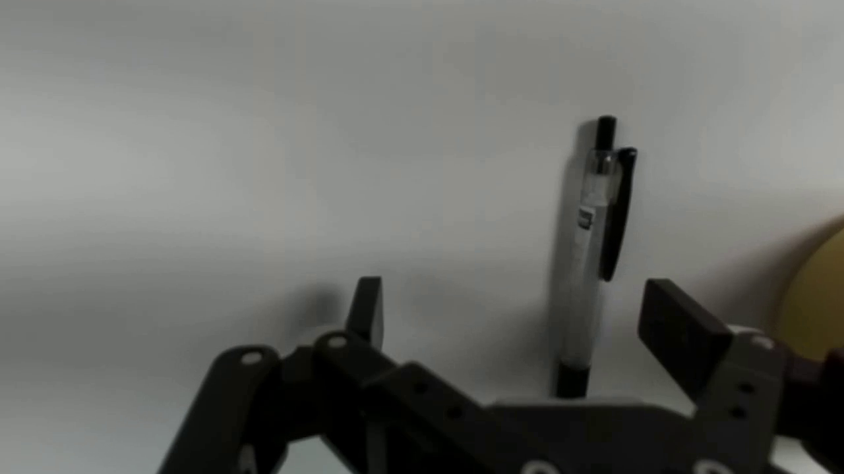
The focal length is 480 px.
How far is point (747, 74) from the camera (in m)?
0.149
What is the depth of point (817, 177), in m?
0.160
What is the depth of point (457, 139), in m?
0.157
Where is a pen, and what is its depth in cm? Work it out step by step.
Location: (608, 175)
Edge pixels: (570, 253), (617, 263)
Size in pixels = √((617 − 570)² + (263 − 253)²) = 48 px
Physical size ≈ 1.6 cm
Depth = focal length × physical size ÷ size in pixels = 480 × 1.6 ÷ 48 = 16.0 cm
